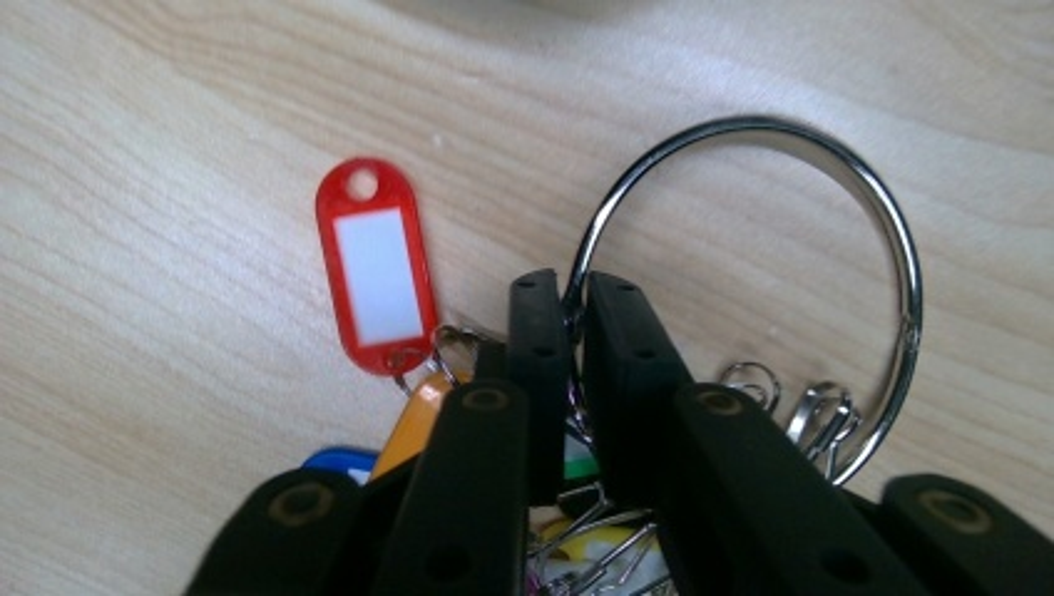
Input: What's the z-distance of the red tag from the camera in cm? Roughly is fine. Leave out the unit.
Output: 12
Input: length the red tag please
Use cm. Roughly is fine. Leave out the unit.
Output: 5
Input: From this photo, how wide is the red tag in cm? Roughly is fine. Leave out the unit.
Output: 2
